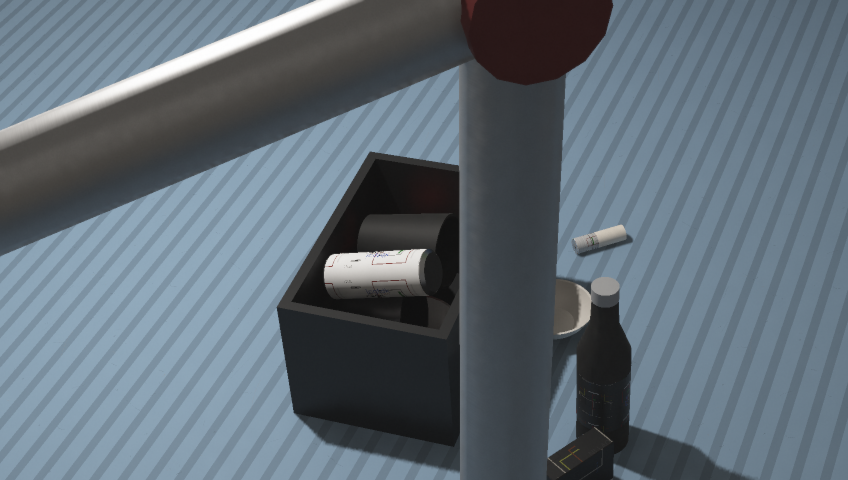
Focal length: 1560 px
* **depth to the cup at pixel (x=414, y=237):** 6 feet
* **the cup at pixel (x=414, y=237) ↔ the bottle at pixel (x=604, y=368) distance:** 1 foot
* **sensor-to-can at pixel (x=382, y=274) distance:** 6 feet
